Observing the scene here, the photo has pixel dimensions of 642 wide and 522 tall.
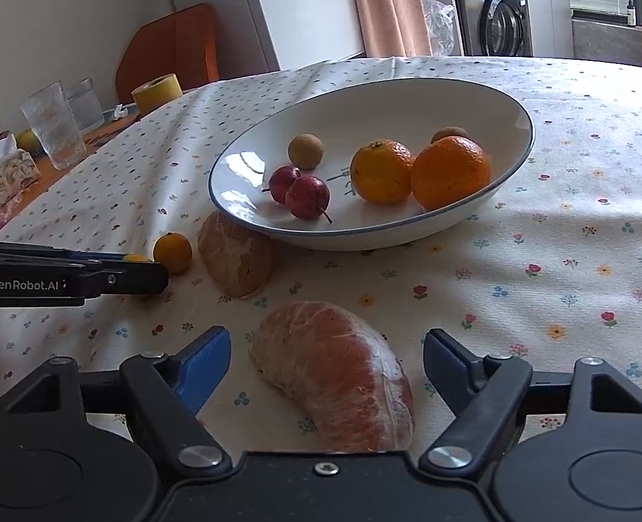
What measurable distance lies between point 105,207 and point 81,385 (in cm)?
34.4

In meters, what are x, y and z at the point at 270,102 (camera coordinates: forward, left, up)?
(0.492, 0.062, 0.193)

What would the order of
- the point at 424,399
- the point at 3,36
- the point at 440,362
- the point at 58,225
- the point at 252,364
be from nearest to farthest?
the point at 440,362, the point at 424,399, the point at 252,364, the point at 58,225, the point at 3,36

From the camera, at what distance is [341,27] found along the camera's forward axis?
1.15m

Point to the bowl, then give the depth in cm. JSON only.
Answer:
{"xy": [370, 231], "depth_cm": 18.1}

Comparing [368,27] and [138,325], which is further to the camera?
[368,27]

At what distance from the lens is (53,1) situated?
3.289ft

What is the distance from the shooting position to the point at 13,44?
0.97m

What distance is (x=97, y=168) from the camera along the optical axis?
47.9cm

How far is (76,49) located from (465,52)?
148.2 centimetres

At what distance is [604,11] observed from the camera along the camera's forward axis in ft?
6.17

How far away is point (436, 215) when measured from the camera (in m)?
0.18

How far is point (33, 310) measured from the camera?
27.4cm

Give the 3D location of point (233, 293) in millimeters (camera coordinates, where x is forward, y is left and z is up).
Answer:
(227, 47, -18)

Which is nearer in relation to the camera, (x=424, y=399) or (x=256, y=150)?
(x=424, y=399)

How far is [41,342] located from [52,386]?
212 millimetres

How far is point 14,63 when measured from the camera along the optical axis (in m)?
1.00

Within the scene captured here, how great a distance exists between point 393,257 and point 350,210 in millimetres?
51

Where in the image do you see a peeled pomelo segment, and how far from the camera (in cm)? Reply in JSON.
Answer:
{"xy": [342, 375], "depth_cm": 15.3}
